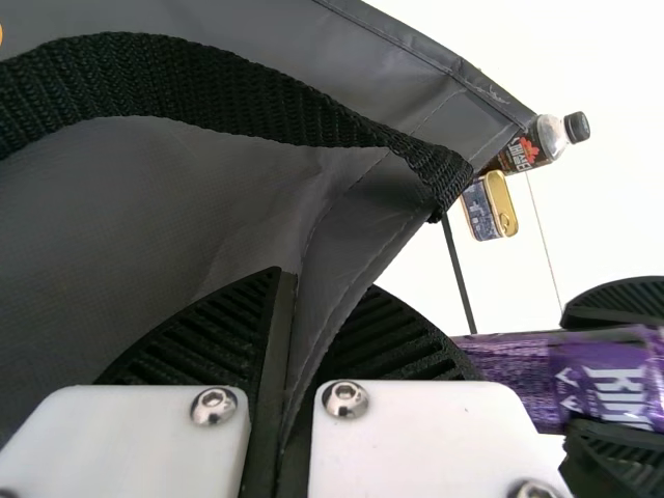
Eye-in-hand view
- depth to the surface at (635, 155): 61.5 cm
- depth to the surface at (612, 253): 65.9 cm
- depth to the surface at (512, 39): 65.6 cm
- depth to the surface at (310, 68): 24.8 cm
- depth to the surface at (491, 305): 58.1 cm
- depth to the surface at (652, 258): 62.0 cm
